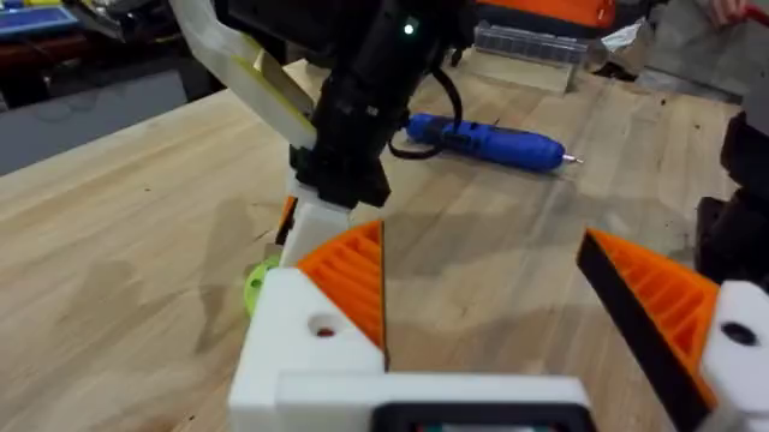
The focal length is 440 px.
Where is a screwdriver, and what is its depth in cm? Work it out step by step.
Pixel: (519, 149)
Edges: (491, 161), (498, 128)
Size in the image = sqrt((498 - 491)^2 + (161 - 128)^2) = 34 px
Physical size: about 4.3 cm
Distance from the camera = focal length * physical size / size in the image = 440 * 4.3 / 34 = 55.6 cm
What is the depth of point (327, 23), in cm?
24.6
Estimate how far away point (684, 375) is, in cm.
10.8
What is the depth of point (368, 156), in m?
0.29
